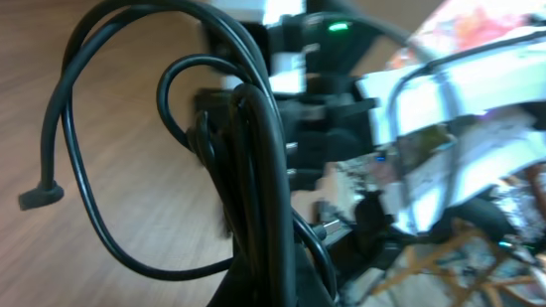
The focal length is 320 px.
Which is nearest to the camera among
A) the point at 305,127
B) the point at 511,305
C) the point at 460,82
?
the point at 305,127

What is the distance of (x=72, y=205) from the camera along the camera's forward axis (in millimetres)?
357

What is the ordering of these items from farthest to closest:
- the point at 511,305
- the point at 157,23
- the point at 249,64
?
the point at 511,305 > the point at 157,23 > the point at 249,64

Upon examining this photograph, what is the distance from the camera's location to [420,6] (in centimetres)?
77.1

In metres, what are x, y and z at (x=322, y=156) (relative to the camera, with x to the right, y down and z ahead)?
(0.036, 0.002, 0.238)

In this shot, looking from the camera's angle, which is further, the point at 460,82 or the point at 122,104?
the point at 122,104

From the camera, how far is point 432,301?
218.8 centimetres

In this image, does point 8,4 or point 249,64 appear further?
point 8,4

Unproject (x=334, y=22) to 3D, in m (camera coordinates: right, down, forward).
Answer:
(0.047, -0.101, 0.245)

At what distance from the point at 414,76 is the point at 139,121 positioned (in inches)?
15.63

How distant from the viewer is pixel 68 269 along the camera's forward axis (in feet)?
1.031

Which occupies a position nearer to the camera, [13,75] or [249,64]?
[249,64]

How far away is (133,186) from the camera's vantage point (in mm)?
419

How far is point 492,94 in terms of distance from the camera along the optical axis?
30.0 centimetres

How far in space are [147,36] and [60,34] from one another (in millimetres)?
182

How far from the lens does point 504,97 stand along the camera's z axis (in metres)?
0.301

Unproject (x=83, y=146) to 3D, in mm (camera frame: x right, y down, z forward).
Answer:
(-243, -9, 412)

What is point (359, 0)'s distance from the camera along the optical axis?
777mm

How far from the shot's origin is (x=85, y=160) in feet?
1.317

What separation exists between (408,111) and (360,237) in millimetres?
221

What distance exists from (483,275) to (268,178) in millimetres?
2172

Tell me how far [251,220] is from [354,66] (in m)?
0.232

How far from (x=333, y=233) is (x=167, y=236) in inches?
11.31
